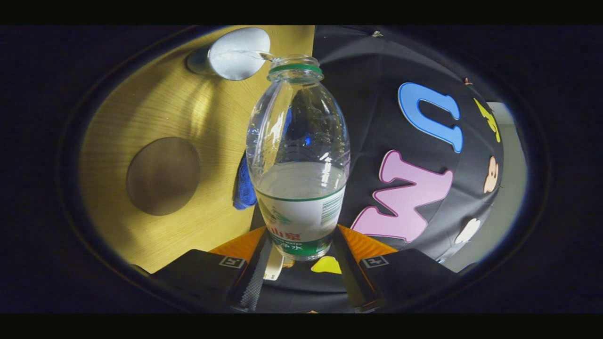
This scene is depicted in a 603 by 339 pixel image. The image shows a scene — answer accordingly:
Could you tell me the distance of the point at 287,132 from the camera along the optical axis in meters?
0.073

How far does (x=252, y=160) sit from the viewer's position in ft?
0.278

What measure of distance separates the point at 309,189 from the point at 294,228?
3.9 cm

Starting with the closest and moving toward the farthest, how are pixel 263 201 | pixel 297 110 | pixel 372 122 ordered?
pixel 297 110 → pixel 263 201 → pixel 372 122

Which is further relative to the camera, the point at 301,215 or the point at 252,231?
the point at 252,231

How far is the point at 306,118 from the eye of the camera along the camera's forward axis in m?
0.071

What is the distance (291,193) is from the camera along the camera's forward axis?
0.273ft

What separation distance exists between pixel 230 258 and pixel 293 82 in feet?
0.433

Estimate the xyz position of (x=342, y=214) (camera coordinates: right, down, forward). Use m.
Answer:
(0.134, 0.127, 0.445)

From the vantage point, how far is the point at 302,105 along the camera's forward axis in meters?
0.068

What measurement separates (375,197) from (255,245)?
41.3 centimetres

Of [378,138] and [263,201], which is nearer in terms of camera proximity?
[263,201]

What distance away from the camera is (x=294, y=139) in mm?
74

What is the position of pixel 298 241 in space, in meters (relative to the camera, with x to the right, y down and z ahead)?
(-0.002, 0.058, 0.109)

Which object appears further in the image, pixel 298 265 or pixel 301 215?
pixel 298 265

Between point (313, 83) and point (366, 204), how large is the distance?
1.435ft

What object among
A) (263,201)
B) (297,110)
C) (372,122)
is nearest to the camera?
(297,110)

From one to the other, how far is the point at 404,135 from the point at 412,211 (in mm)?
305

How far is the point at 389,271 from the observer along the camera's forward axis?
51 mm

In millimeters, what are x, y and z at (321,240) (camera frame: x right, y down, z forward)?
(18, 61, 116)

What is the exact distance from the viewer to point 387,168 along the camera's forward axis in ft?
1.273

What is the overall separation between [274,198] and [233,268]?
0.059 meters

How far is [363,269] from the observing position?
6.3cm
